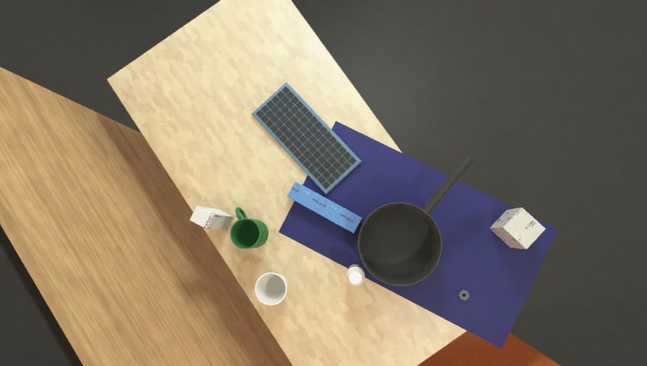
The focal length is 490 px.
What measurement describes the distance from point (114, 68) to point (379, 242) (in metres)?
1.578

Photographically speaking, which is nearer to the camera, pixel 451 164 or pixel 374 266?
pixel 374 266

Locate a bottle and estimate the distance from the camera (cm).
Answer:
(355,275), 115.5 cm

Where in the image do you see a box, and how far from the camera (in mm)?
[517,228], 1148 mm

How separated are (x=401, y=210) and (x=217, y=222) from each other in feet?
1.554

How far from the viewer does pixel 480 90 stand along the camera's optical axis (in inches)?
81.87

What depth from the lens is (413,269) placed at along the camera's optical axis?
49.95 inches

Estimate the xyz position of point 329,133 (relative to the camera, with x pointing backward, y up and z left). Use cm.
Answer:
(-130.9, 13.4, -1.7)

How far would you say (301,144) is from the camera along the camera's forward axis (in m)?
1.312

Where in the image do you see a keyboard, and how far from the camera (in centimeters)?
[306,138], 131.5 centimeters

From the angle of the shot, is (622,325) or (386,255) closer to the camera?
(386,255)

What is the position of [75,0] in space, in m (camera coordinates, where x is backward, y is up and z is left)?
(-2.253, 0.842, 1.144)

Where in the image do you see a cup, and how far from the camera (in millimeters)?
(271, 288), 1289 millimeters

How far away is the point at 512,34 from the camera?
2.095 meters

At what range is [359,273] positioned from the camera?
45.55 inches

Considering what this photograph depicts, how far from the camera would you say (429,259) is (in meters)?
1.263

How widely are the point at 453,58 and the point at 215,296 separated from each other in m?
1.399

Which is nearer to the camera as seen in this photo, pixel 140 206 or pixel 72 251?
pixel 72 251

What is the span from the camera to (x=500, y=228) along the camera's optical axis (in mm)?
1174

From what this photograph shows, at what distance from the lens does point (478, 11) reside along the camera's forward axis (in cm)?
211.6

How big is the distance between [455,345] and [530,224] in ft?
2.985
